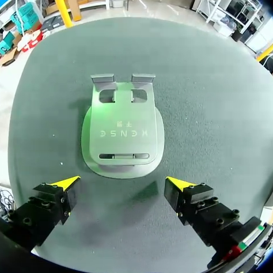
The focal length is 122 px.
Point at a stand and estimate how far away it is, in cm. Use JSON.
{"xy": [121, 129], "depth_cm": 10.3}
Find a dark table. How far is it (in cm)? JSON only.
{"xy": [215, 115], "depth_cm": 12.6}
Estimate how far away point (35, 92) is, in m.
0.129
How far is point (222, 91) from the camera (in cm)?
13.2
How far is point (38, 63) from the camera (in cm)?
13.8
